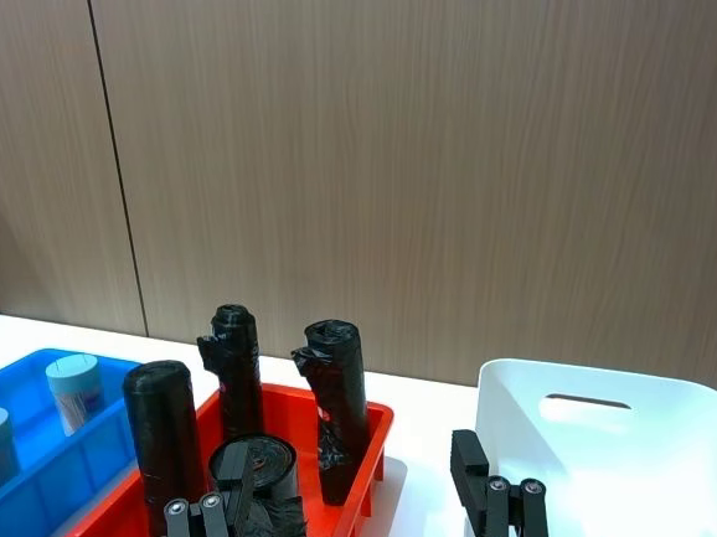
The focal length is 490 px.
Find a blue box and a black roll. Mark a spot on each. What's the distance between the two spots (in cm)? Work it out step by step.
Blue box: at (65, 470), depth ≈ 40.6 cm
Black roll: at (159, 396), depth ≈ 32.5 cm
Offset in the image plane ≈ 13.5 cm
Depth offset = 40.6 - 32.5 = 8.1 cm
Total distance = √(offset in the image plane² + depth offset²) = √(13.5² + 8.1²) = 15.7 cm
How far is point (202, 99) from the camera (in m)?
0.594
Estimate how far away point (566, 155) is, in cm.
48.9
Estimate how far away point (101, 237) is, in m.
0.712
